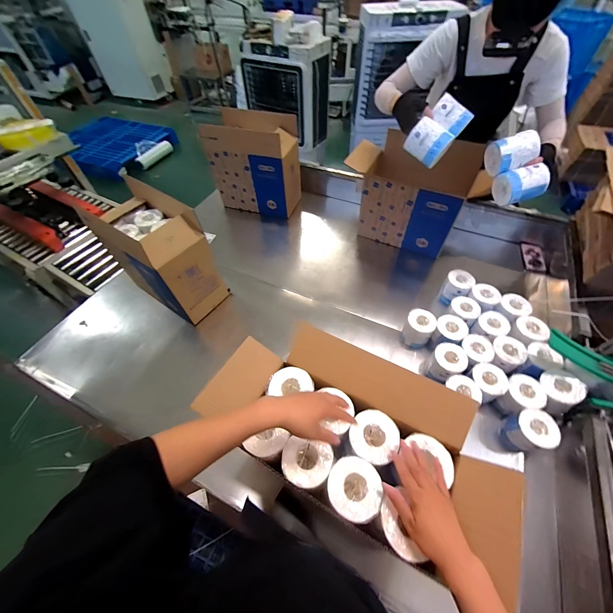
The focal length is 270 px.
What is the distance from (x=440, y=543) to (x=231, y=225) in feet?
5.324

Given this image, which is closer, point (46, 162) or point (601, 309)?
point (601, 309)

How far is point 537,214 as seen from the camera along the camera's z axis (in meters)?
1.247

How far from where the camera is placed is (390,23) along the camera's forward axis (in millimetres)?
1994

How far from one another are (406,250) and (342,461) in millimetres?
1118

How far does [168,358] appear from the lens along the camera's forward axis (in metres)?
1.041

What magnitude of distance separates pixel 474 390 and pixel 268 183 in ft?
4.180

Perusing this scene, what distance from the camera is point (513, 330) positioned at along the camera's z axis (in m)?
0.941

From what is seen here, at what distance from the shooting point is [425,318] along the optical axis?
3.121 feet

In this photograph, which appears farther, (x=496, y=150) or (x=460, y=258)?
(x=460, y=258)

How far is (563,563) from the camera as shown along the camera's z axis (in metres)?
0.662

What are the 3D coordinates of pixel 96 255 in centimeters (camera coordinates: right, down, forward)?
(-141.3, -34.1, 181.6)

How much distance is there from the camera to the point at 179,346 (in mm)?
1069

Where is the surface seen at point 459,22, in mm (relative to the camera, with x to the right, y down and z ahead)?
(495, -919, 872)

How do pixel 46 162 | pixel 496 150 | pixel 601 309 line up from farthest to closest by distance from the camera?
1. pixel 46 162
2. pixel 601 309
3. pixel 496 150

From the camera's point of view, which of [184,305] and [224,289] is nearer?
[184,305]

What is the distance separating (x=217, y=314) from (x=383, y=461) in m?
0.883

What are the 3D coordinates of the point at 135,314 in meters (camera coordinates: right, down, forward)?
(-0.786, 0.035, 1.241)

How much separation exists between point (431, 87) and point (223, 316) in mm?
1286

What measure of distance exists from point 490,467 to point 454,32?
4.133 feet

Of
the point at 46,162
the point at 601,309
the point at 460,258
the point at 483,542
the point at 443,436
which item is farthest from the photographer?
the point at 46,162

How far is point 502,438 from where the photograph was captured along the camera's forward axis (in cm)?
83.4

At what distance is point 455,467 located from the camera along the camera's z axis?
506 mm
